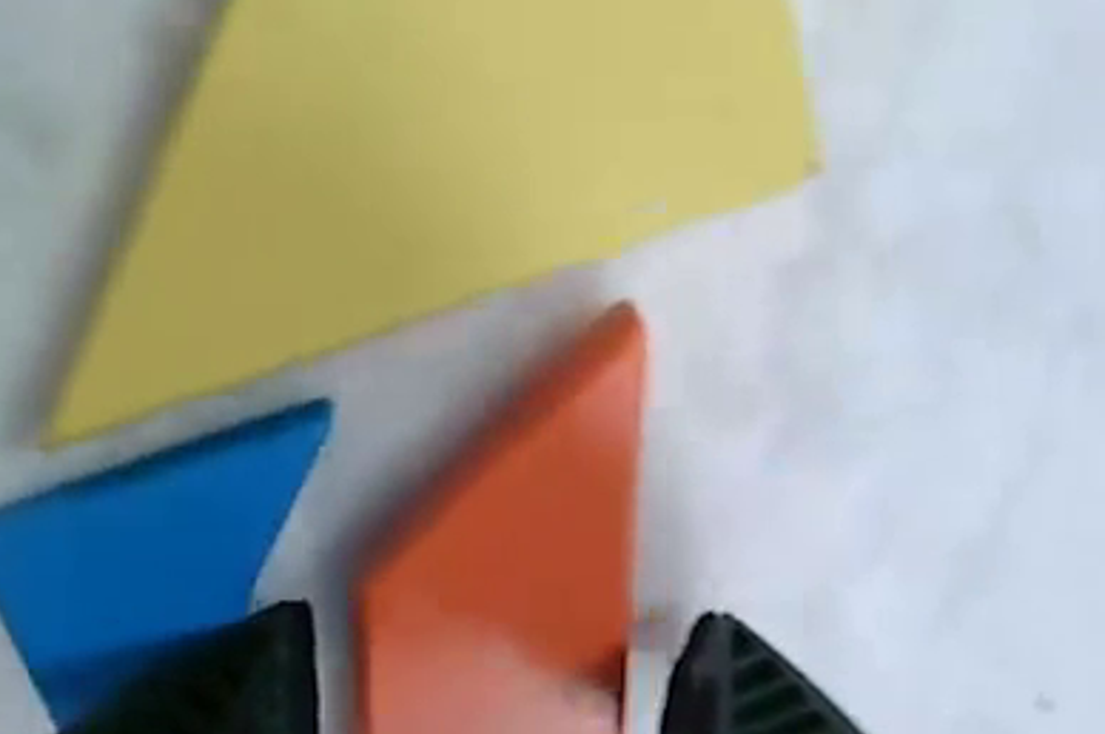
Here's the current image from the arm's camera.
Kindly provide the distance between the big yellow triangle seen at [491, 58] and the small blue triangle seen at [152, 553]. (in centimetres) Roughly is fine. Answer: 5 cm
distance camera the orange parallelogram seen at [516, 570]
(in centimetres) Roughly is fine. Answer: 11 cm
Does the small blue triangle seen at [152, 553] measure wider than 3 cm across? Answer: Nope
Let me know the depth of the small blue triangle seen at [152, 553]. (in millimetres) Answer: 112 mm
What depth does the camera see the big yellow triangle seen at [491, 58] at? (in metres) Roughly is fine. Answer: 0.10 m
